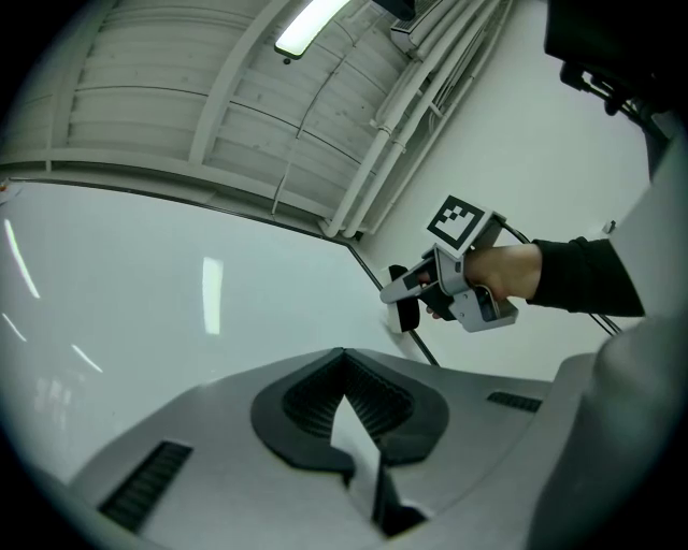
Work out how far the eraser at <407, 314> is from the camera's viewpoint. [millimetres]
248 millimetres.
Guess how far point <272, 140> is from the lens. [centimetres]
104 centimetres.
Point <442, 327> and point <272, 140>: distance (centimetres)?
192 centimetres.
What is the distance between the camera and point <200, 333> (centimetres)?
12 centimetres.
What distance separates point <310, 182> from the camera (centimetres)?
141 centimetres.
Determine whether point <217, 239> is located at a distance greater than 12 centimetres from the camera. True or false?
True.
